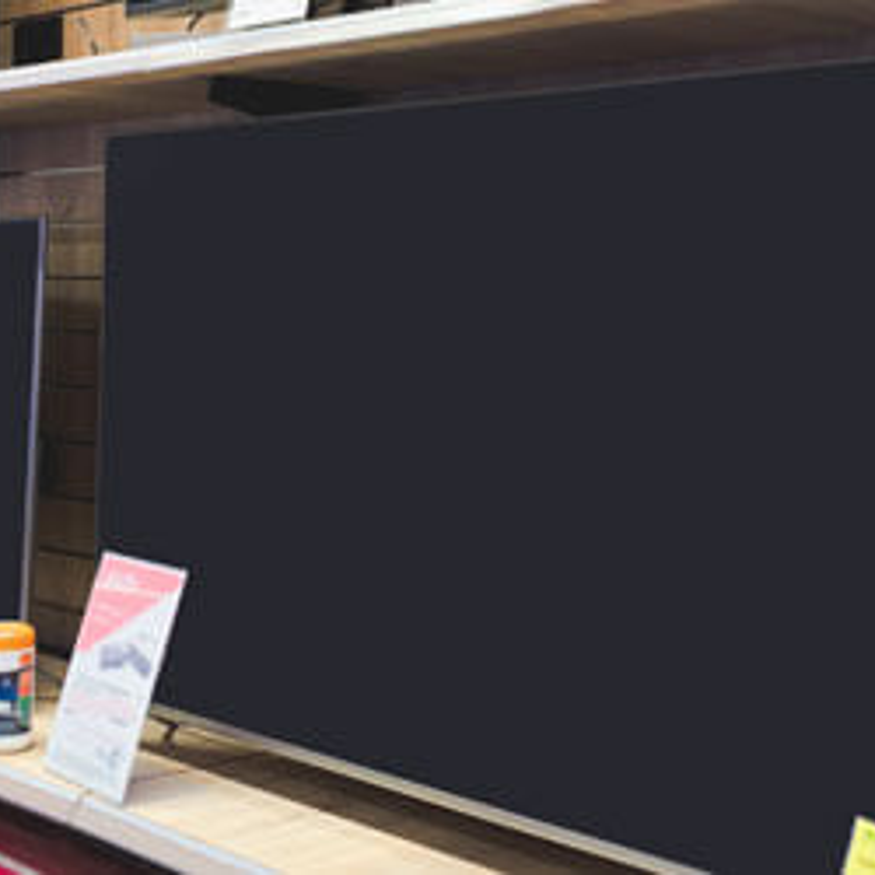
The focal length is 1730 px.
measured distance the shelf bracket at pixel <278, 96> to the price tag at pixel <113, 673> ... 0.56 meters
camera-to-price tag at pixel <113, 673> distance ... 1.50 meters
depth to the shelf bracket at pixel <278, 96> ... 1.63 meters
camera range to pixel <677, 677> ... 1.28 meters
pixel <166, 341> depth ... 1.65 meters
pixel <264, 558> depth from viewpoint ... 1.56 meters
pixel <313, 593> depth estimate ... 1.51 meters
